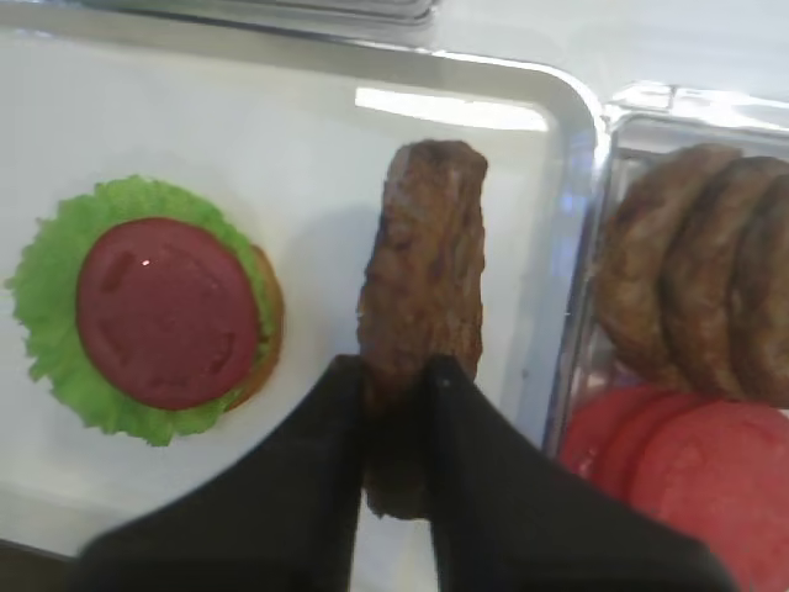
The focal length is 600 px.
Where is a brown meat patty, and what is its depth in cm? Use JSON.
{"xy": [421, 302], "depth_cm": 11.0}
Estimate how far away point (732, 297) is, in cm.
19.8
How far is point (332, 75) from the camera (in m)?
0.270
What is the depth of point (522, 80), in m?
0.252
